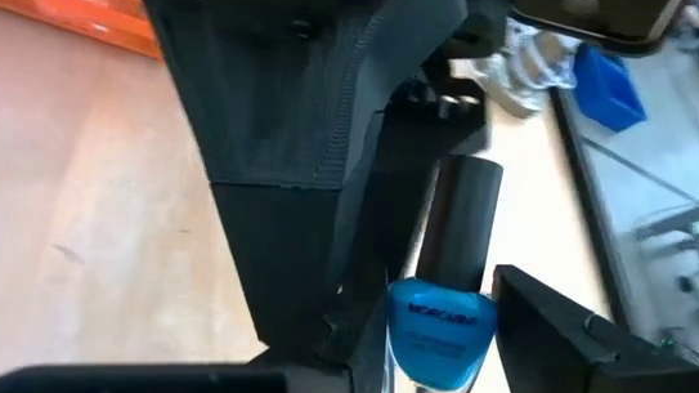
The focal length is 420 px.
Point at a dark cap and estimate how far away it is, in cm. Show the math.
Position in the image: (466, 191)
Opposite edges: (446, 286), (472, 157)
Span in pixels = √((472 - 446)² + (286 - 157)²) = 132 px
Actual span ≈ 3.0 cm
Distance = focal length × actual span / span in pixels = 420 × 3.0 / 132 = 9.5 cm
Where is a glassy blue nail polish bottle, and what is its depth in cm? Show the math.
Position in the image: (440, 313)
Opposite edges: (389, 289), (478, 292)
Span in pixels = √((478 - 389)² + (292 - 289)²) = 89 px
Actual span ≈ 2.0 cm
Distance = focal length × actual span / span in pixels = 420 × 2.0 / 89 = 9.4 cm
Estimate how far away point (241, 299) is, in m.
0.206
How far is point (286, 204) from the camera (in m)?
0.073
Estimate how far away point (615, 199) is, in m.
2.517
